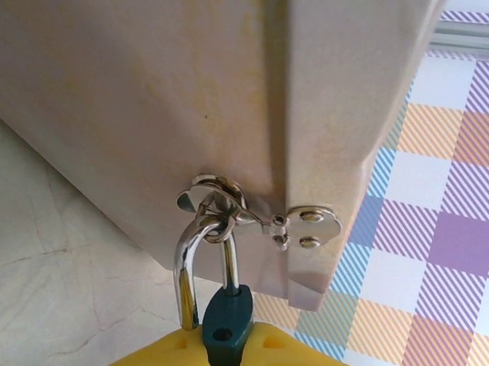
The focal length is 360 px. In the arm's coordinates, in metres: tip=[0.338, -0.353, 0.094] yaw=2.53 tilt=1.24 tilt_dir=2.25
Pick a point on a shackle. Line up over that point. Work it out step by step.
Shackle: pixel (204, 223)
Where the gripper would land: (4, 273)
Error right in the image ≈ 0.013 m
Error up in the image ≈ 0.028 m
Image right, in the arm's axes = (cos(yaw), sin(yaw)) = (cos(2.53), sin(2.53)) = (-0.819, 0.574)
Image up, in the arm's axes = (-sin(yaw), cos(yaw)) = (-0.574, -0.819)
Move = error right * image right + error up * image up = 0.013 * (-0.819, 0.574) + 0.028 * (-0.574, -0.819) = (-0.027, -0.015) m
Goal = tip + move = (0.338, -0.353) + (-0.027, -0.015) = (0.311, -0.368) m
Distance to move = sqrt((-0.027)^2 + (-0.015)^2) = 0.031 m
Already lined up (within 0.02 m)? 0.031 >= 0.02, so no
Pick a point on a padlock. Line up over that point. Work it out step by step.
Padlock: pixel (233, 365)
Where the gripper would land: (4, 273)
Error right in the image ≈ -0.011 m (as if seen from straight overhead; perspective puts the point's pixel right of the landing spot)
Error up in the image ≈ 0.013 m (as if seen from straight overhead; perspective puts the point's pixel below the landing spot)
Image right, in the arm's axes = (cos(yaw), sin(yaw)) = (cos(2.53), sin(2.53)) = (-0.819, 0.574)
Image up, in the arm's axes = (-sin(yaw), cos(yaw)) = (-0.574, -0.819)
Move = error right * image right + error up * image up = -0.011 * (-0.819, 0.574) + 0.013 * (-0.574, -0.819) = (0.002, -0.017) m
Goal = tip + move = (0.338, -0.353) + (0.002, -0.017) = (0.340, -0.370) m
Distance to move = sqrt(0.002^2 + (-0.017)^2) = 0.017 m
Already lined up (within 0.02 m)? 0.017 < 0.02, so yes
